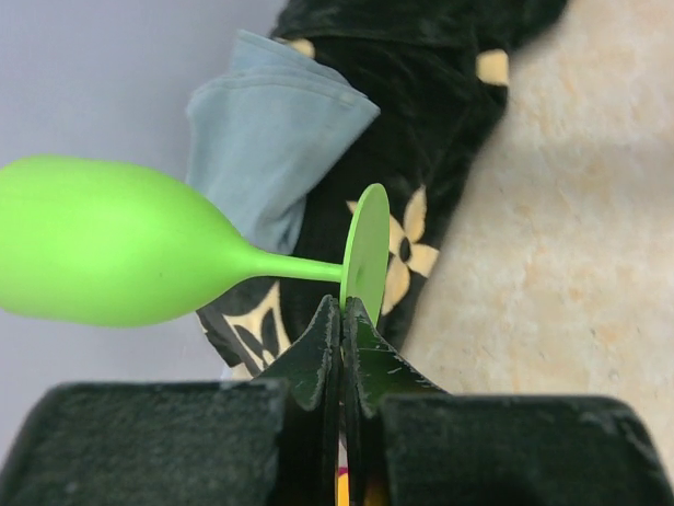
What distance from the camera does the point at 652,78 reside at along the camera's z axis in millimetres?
443

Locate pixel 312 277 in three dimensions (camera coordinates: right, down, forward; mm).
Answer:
(-10, 10, 173)

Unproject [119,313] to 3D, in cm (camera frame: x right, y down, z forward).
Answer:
(-8.7, 2.4, 17.2)

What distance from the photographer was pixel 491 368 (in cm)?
46.7

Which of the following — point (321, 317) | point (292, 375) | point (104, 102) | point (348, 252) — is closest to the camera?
point (292, 375)

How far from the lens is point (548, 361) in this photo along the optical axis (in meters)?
0.434

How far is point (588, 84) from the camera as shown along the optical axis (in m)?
0.483

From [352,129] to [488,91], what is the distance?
0.175 meters

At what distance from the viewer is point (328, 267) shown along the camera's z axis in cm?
17.0

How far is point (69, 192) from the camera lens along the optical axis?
6.62 inches

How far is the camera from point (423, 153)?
463 mm

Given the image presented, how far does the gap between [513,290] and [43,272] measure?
0.441 metres

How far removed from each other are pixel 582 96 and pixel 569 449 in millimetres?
560

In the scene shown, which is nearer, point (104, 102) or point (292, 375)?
point (292, 375)

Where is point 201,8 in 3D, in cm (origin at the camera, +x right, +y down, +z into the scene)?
(-20.5, -37.1, 64.8)

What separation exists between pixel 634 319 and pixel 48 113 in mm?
678

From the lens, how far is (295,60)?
464 mm

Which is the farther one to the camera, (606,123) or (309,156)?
(606,123)

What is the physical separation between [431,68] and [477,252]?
0.215 m

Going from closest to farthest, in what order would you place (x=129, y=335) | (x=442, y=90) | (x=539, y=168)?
(x=442, y=90) < (x=539, y=168) < (x=129, y=335)

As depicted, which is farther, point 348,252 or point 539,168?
point 539,168

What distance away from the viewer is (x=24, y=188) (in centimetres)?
16.8

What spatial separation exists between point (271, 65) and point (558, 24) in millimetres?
359
